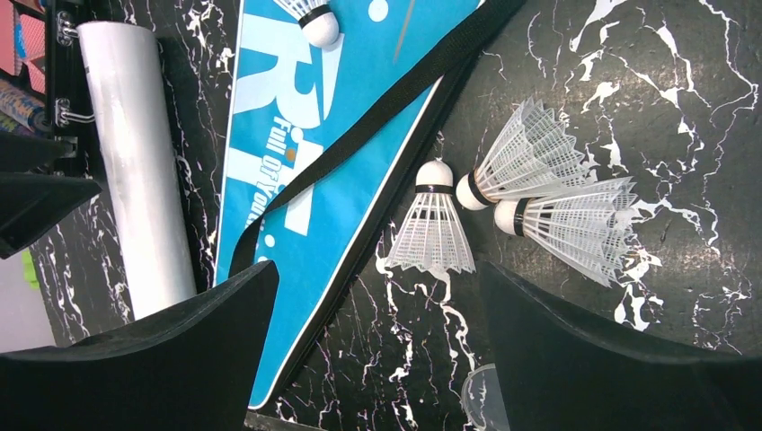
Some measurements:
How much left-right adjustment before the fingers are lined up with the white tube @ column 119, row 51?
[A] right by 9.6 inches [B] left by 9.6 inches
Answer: [B] left by 9.6 inches
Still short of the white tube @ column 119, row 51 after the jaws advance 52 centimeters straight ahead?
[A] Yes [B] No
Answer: [B] No
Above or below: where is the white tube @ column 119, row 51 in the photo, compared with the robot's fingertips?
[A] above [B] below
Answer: [A] above
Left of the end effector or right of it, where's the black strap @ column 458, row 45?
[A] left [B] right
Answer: [B] right
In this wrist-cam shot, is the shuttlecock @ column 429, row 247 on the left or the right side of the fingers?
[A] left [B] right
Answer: [B] right
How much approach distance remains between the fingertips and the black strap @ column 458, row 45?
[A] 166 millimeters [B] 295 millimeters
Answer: [A] 166 millimeters
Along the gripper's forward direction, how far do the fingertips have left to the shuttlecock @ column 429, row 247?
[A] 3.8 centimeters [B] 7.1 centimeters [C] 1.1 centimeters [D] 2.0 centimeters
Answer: [B] 7.1 centimeters
